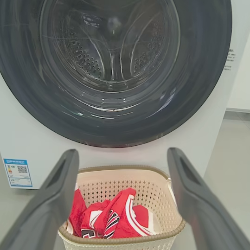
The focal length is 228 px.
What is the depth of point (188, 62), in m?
0.49
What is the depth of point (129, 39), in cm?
53.3
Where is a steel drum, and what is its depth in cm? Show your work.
Pixel: (109, 45)
Edge pixels: (41, 32), (177, 21)
Size in the image = sqrt((177 - 41)**2 + (32 - 21)**2) = 136 px
Real size ~ 29.9 cm
Distance = focal length * real size / size in the image = 228 * 29.9 / 136 = 50.1 cm
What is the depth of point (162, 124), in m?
0.54
